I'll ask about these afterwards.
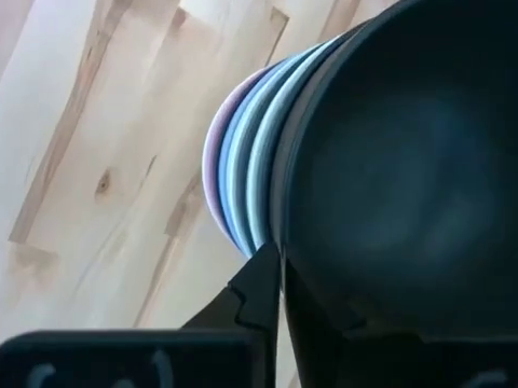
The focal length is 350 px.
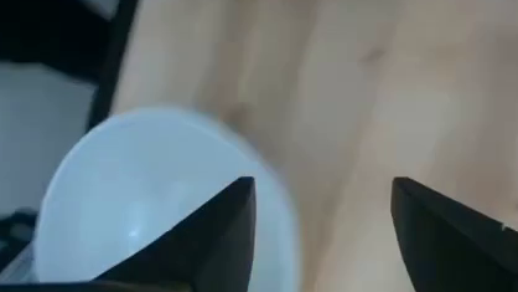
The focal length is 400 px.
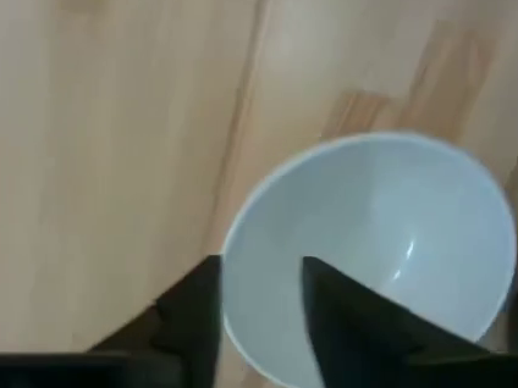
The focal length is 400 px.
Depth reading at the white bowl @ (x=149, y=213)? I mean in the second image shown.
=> Approx. 0.289 metres
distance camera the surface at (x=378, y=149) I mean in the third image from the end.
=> Approx. 0.166 metres
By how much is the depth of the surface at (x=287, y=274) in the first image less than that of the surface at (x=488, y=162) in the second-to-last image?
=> 0.121 metres
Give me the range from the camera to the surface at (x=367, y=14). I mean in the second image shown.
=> Approx. 0.238 metres
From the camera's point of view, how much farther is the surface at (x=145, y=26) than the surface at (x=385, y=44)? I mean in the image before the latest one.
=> Approx. 0.068 metres
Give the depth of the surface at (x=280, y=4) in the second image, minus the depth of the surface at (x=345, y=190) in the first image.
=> 0.094 metres
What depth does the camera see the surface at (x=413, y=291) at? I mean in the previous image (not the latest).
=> Approx. 0.226 metres
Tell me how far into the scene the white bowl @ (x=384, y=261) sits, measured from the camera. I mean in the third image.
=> Approx. 0.273 metres
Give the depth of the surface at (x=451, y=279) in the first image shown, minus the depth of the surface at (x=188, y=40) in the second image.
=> -0.120 metres
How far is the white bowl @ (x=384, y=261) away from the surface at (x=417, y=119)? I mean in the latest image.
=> Approx. 0.094 metres
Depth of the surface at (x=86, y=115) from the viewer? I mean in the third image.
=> Approx. 0.230 metres
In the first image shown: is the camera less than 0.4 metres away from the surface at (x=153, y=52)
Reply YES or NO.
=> YES
